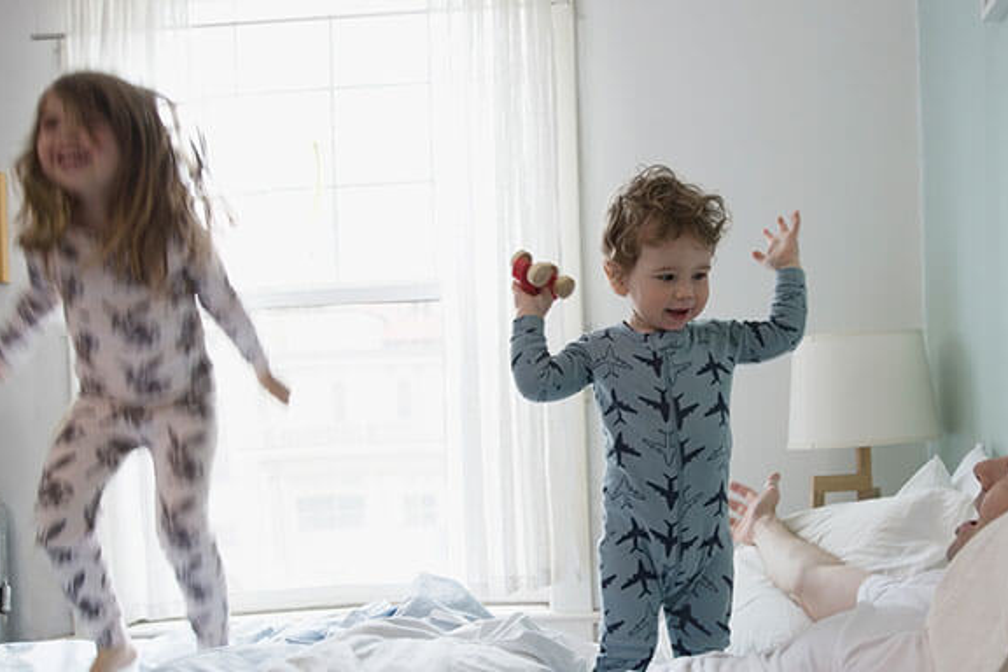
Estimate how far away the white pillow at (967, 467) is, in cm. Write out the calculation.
Edges: (984, 445), (959, 490)
Actual size ≈ 11.6 cm
Size in the image = sqrt((984 - 959)^2 + (490 - 445)^2) = 51 px
Focal length ≈ 1090 px
Depth = focal length * actual size / size in the image = 1090 * 11.6 / 51 = 247.9 cm
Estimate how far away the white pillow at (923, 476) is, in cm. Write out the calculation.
Edges: (895, 495), (950, 482)
Actual size ≈ 13.6 cm
Size in the image = sqrt((950 - 895)^2 + (495 - 482)^2) = 57 px
Depth = focal length * actual size / size in the image = 1090 * 13.6 / 57 = 260.1 cm
